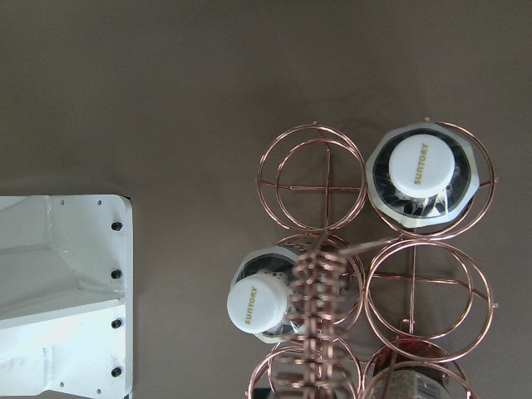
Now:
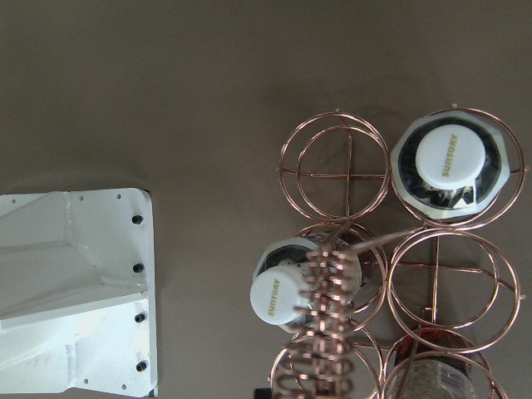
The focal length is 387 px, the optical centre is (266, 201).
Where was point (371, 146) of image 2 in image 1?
[350, 159]
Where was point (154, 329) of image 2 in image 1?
[130, 335]
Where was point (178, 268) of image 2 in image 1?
[157, 275]
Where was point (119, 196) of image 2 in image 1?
[99, 202]
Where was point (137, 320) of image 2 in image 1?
[114, 326]
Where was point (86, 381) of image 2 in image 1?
[61, 384]
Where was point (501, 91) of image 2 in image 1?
[478, 106]
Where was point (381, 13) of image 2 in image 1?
[363, 26]
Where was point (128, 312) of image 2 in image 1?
[105, 317]
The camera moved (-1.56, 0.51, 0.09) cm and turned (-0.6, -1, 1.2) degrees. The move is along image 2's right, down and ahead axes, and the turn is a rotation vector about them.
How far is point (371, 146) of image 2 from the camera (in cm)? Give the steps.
Same point in image 1: (350, 159)
Lens distortion: small
Corrected for the turn = (350, 159) rotated by (0.6, 1, -1.2) degrees = (356, 153)
Parallax in x = 356 - 371 = -15 px
Pixels from centre = 356 - 266 = 90 px
Depth = (focal length * move right - pixels from centre * move ahead) / parallax = (387 * (-1.56) - 90 * 0.09) / (-15) = (-603.72 - 8.1) / (-15) = -611.82 / (-15) = 40.8 cm
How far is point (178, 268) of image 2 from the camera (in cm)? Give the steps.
Same point in image 1: (157, 275)
Lens distortion: small
Corrected for the turn = (157, 275) rotated by (0.6, 1, -1.2) degrees = (166, 273)
Parallax in x = 166 - 178 = -12 px
Pixels from centre = 166 - 266 = -100 px
Depth = (focal length * move right - pixels from centre * move ahead) / parallax = (387 * (-1.56) - (-100) * 0.09) / (-12) = (-603.72 - (-9)) / (-12) = -594.72 / (-12) = 49.6 cm
